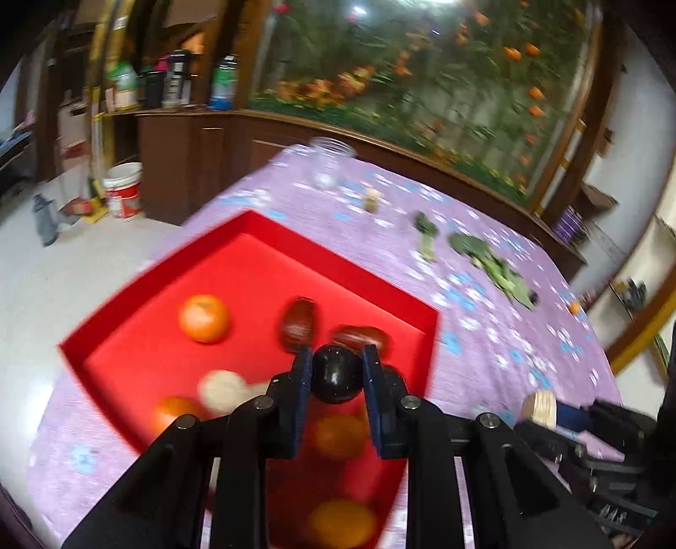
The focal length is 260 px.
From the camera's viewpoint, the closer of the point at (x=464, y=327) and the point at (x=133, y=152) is the point at (x=464, y=327).
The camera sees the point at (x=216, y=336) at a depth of 17.2 centimeters.
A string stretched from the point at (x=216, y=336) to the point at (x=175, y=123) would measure 139.6 centimeters.
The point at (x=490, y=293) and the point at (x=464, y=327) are 12.2 centimeters apart.
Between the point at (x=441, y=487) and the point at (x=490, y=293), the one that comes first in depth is the point at (x=441, y=487).
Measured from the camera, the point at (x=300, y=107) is 109.3 centimeters away.
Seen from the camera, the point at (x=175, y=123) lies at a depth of 95.9 centimeters.
